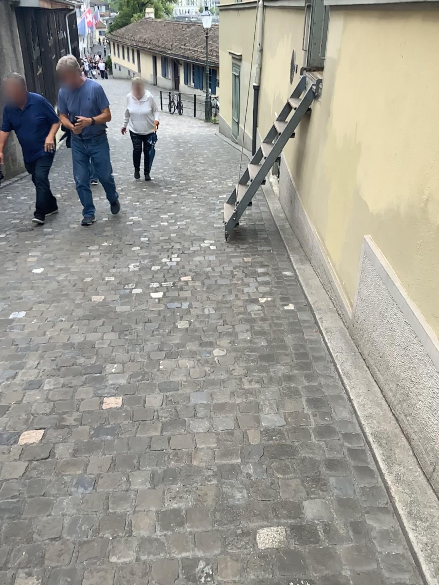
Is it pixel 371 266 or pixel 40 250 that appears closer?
pixel 371 266

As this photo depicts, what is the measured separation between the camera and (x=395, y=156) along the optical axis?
2272 millimetres

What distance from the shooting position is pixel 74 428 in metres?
2.26

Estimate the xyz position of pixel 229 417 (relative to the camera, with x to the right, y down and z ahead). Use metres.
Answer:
(0.04, 0.56, 2.33)

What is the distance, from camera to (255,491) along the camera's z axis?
189 cm

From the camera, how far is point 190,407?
2.40 metres

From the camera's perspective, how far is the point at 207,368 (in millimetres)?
2729

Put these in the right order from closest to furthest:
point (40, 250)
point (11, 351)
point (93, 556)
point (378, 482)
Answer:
1. point (93, 556)
2. point (378, 482)
3. point (11, 351)
4. point (40, 250)

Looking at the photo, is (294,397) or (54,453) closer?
(54,453)

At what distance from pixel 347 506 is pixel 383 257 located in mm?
1089

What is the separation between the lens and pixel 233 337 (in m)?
3.08

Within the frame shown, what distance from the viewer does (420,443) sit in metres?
1.91

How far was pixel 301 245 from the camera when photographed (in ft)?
15.0

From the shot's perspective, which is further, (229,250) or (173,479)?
(229,250)

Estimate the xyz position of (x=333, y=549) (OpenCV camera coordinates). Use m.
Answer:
(0.36, 0.82, 1.65)

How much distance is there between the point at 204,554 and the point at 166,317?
1.86 m

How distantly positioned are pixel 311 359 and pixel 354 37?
75.4 inches

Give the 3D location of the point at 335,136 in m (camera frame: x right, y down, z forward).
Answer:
(0.79, -1.06, 3.49)

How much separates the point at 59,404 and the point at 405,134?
6.48 feet

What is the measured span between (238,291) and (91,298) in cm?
107

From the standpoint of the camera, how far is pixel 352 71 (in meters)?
3.12

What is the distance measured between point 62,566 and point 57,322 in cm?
192

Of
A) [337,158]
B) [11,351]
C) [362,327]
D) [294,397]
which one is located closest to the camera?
[294,397]
